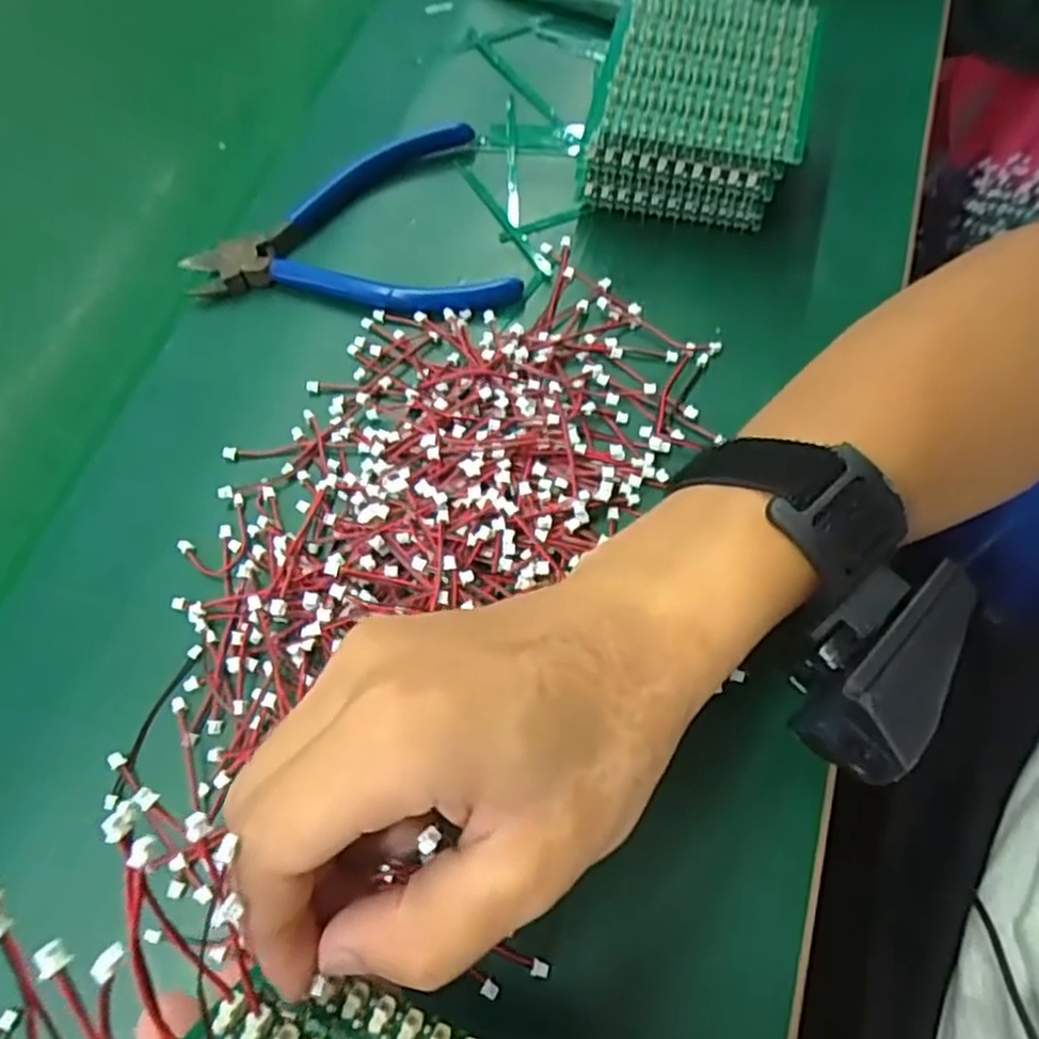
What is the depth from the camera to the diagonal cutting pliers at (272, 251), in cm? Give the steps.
Edges: (181, 262), (523, 294)
Real size across the line of sight ≈ 15.6 cm
Size in the image = √((523 − 181)² + (294 − 262)²) = 343 px
Focal length ≈ 740 px
Depth = focal length × real size / size in the image = 740 × 15.6 / 343 = 33.7 cm
